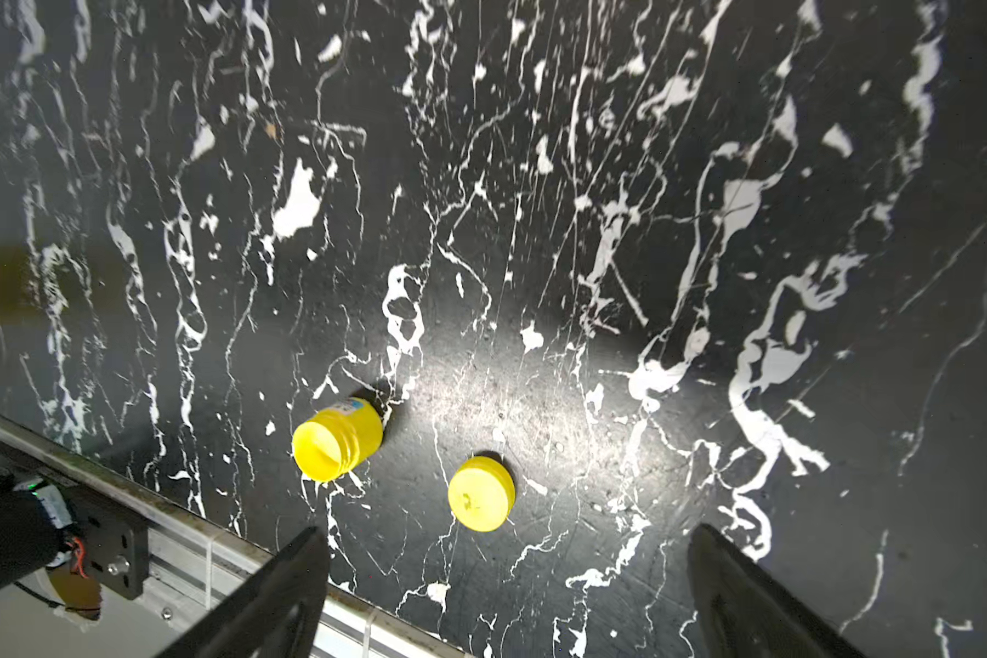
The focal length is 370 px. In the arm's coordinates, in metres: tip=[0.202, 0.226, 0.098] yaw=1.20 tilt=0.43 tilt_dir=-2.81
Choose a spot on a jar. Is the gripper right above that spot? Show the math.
Jar: pixel (337, 442)
Where the gripper would land: (565, 421)
Gap right in the picture ≈ -0.105 m
Gap up in the picture ≈ -0.011 m
Picture right, in the arm's axes = (cos(yaw), sin(yaw)) = (cos(1.20), sin(1.20)) = (0.362, 0.932)
Picture up, in the arm's axes = (-sin(yaw), cos(yaw)) = (-0.932, 0.362)
Move = gap right × picture right + gap up × picture up = -0.105 × (0.362, 0.932) + (-0.011) × (-0.932, 0.362) = (-0.028, -0.102) m
Target = tip + move = (0.202, 0.226) + (-0.028, -0.102) = (0.174, 0.124) m
Distance to move = √((-0.028)² + (-0.102)²) = 0.106 m
Lined up (within 0.02 m)? 0.106 ≥ 0.02, so no
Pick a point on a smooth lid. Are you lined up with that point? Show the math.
Smooth lid: pixel (481, 493)
Where the gripper would land: (565, 421)
Gap right in the picture ≈ -0.040 m
Gap up in the picture ≈ -0.037 m
Picture right, in the arm's axes = (cos(yaw), sin(yaw)) = (cos(1.20), sin(1.20)) = (0.362, 0.932)
Picture up, in the arm's axes = (-sin(yaw), cos(yaw)) = (-0.932, 0.362)
Move = gap right × picture right + gap up × picture up = -0.040 × (0.362, 0.932) + (-0.037) × (-0.932, 0.362) = (0.020, -0.051) m
Target = tip + move = (0.202, 0.226) + (0.020, -0.051) = (0.222, 0.175) m
Distance to move = √(0.020² + (-0.051)²) = 0.055 m
Lined up (within 0.02 m)? 0.055 ≥ 0.02, so no
